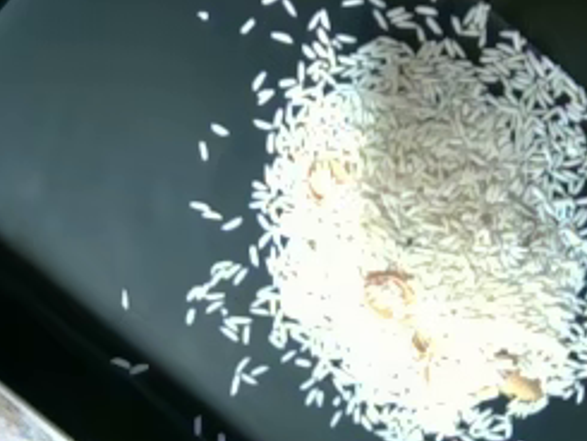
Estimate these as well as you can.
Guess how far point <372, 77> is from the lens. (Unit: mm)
Approximately 247 mm
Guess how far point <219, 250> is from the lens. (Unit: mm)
Approximately 252 mm
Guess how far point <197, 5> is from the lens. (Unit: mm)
Approximately 248 mm
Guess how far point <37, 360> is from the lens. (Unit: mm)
Approximately 239 mm
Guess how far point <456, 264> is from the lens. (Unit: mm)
Approximately 248 mm
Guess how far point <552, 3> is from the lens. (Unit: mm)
Approximately 231 mm
